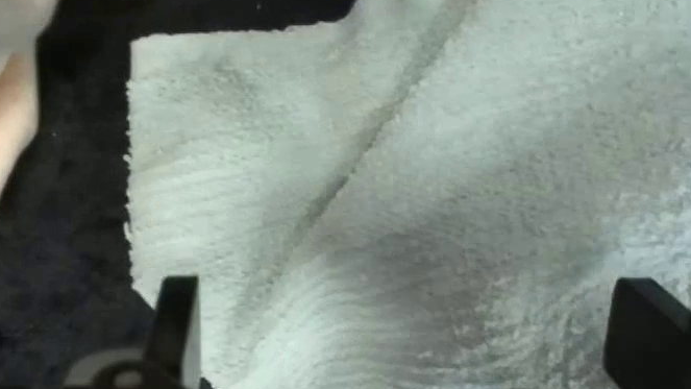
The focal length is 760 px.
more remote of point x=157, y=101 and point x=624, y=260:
point x=157, y=101
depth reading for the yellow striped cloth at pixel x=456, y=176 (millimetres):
not visible
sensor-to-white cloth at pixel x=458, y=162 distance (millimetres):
202
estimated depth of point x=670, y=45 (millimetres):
188
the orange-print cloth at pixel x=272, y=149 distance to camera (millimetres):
not in this picture
